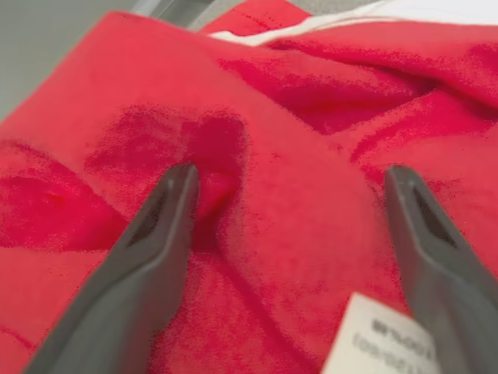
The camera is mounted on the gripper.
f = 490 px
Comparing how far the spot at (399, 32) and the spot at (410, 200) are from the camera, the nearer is the spot at (410, 200).
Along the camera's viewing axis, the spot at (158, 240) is 3.3 inches out.
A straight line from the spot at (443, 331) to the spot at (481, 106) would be 2.7 inches long.
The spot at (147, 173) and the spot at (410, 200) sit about 2.3 inches from each other.
